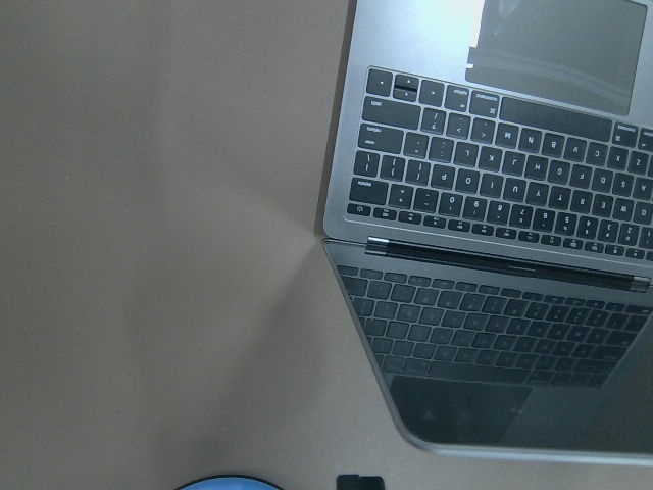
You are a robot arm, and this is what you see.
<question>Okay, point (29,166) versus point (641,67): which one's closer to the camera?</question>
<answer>Point (29,166) is closer to the camera.</answer>
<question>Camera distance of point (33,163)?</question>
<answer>It's about 0.304 metres away.</answer>
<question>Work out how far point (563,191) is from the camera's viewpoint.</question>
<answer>Roughly 0.359 metres.</answer>
